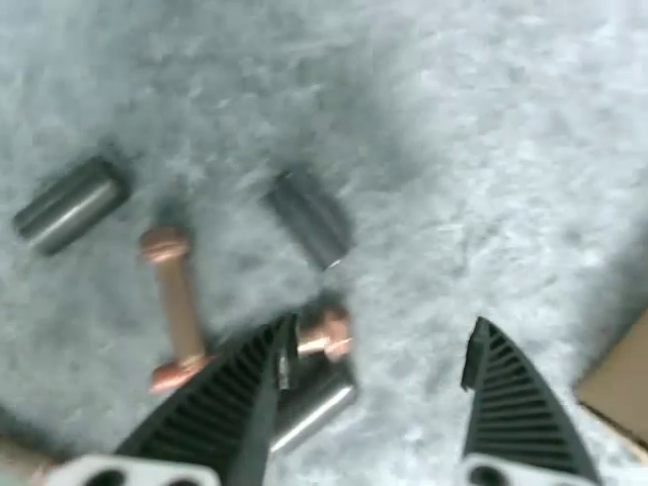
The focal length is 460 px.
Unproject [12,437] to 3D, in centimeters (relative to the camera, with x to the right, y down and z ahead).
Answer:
(-11.9, 7.2, 16.7)

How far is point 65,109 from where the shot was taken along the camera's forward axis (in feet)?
0.534

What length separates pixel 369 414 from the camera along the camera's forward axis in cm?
18.0

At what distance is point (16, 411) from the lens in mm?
168

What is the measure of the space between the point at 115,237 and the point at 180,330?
41 millimetres

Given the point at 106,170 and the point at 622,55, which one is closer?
the point at 106,170

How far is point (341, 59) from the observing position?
169mm

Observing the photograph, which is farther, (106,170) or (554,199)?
(554,199)

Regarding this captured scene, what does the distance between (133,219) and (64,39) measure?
2.63 inches

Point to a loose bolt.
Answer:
(174, 309)

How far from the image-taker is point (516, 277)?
181mm

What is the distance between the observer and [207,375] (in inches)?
3.91

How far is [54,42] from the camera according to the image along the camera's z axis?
0.161 metres

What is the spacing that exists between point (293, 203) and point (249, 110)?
0.122ft

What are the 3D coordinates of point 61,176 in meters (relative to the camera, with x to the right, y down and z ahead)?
(-0.099, -0.024, 0.164)

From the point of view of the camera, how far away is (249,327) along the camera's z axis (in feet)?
0.570

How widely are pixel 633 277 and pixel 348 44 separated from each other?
14.6 centimetres
